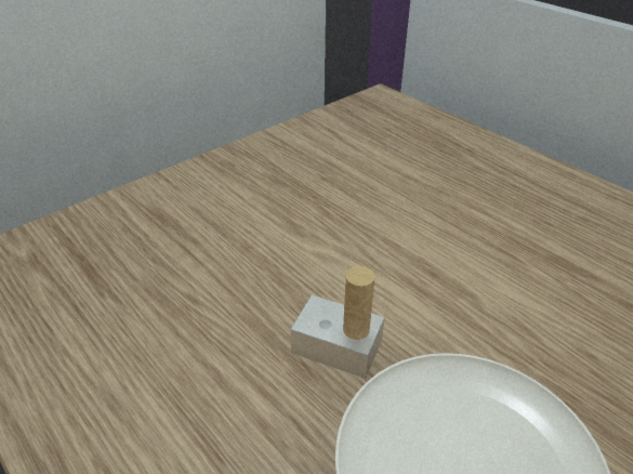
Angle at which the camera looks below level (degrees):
39 deg
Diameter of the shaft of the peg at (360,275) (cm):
2 centimetres
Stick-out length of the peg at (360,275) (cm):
6 centimetres
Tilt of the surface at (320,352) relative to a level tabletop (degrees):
90 deg
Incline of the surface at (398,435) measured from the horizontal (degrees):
0 deg
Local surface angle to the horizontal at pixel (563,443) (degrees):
23 deg
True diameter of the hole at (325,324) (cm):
1 centimetre
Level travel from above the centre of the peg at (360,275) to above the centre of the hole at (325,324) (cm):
3 centimetres
